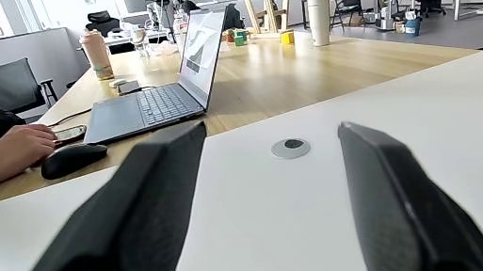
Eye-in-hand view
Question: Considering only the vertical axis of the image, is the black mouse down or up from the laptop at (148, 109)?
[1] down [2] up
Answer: [1] down

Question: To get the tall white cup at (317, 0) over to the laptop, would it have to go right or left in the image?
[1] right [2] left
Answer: [2] left

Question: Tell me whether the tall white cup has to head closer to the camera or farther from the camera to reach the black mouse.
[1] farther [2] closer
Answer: [2] closer

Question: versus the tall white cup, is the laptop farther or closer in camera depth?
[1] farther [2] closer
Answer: [2] closer

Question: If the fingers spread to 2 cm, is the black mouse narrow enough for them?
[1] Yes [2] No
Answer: [2] No

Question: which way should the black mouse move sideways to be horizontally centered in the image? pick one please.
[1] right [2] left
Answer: [1] right

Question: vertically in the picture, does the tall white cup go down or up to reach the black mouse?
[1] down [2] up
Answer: [1] down

